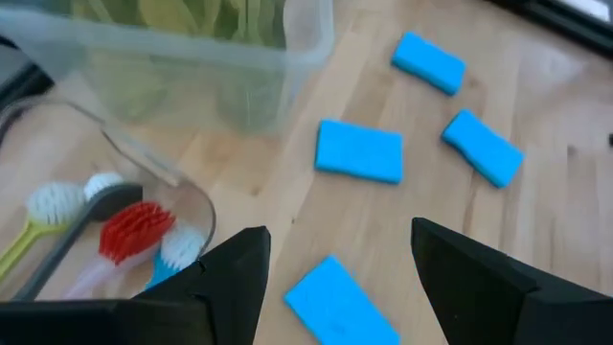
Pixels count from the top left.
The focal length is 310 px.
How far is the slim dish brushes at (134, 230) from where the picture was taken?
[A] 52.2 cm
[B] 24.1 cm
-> B
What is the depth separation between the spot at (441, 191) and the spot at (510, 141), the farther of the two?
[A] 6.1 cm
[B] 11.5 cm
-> A
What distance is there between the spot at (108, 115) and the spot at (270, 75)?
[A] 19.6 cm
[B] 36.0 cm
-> A
